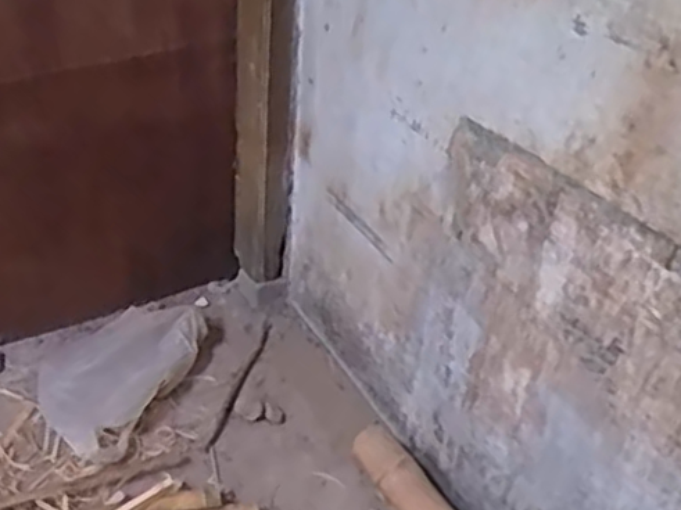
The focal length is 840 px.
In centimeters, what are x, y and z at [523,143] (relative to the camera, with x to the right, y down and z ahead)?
(20.0, -12.5, 96.6)

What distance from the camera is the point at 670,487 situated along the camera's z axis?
36.22 inches

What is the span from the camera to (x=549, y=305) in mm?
998

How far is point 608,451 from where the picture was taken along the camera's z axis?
3.205 feet

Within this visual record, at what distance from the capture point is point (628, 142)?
2.736ft

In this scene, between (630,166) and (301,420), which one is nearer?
(630,166)

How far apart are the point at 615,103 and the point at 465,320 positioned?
0.404 m

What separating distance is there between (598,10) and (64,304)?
1.130 metres

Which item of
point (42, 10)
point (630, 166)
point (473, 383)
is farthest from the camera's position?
point (42, 10)

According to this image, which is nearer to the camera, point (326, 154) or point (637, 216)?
point (637, 216)

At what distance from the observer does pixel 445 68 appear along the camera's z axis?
105.2cm

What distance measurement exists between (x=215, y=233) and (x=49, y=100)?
1.476 ft

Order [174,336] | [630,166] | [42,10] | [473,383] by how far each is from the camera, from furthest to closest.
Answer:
[174,336], [42,10], [473,383], [630,166]

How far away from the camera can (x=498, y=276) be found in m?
1.065

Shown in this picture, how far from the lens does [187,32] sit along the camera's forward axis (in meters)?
1.424

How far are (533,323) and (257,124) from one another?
0.635 meters

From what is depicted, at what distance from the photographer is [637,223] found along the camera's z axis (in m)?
0.857

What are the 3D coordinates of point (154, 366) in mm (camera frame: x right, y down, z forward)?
(-317, 191, 1407)

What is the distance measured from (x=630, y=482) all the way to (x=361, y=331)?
0.562 m

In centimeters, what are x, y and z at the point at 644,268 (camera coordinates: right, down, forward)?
(28.9, 1.1, 86.4)

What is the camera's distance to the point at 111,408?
1.348m

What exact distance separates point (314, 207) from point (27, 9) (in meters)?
0.590

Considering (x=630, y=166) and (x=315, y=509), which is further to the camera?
(x=315, y=509)
